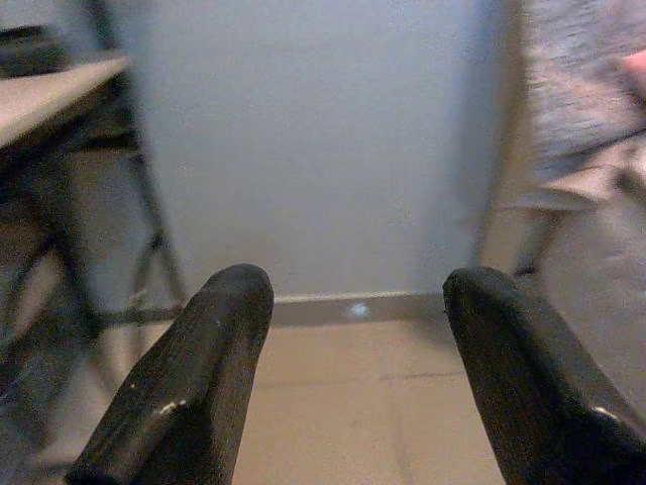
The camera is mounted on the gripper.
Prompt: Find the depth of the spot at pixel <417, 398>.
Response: Roughly 901 mm

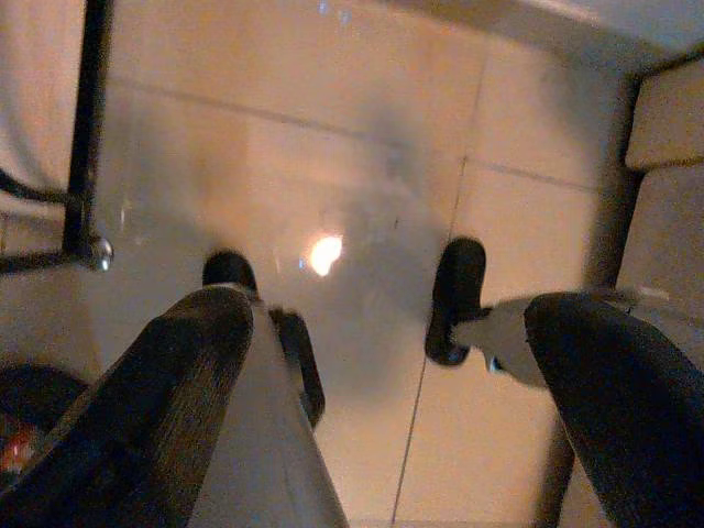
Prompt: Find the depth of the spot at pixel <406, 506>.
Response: Roughly 691 mm

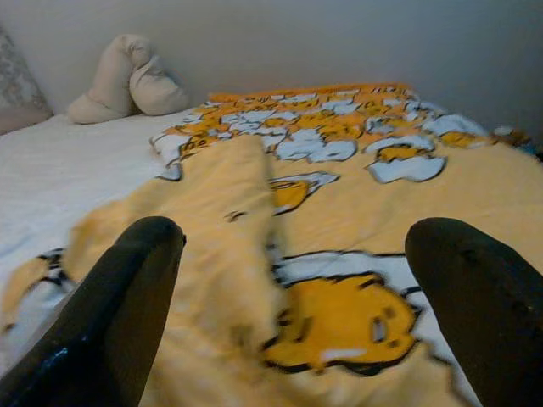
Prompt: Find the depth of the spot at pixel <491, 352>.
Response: Roughly 72 mm

